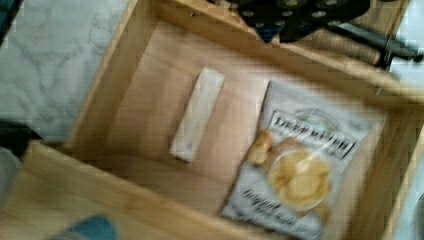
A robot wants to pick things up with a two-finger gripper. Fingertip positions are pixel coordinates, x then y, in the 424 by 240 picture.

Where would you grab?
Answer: [[171, 126], [213, 137]]

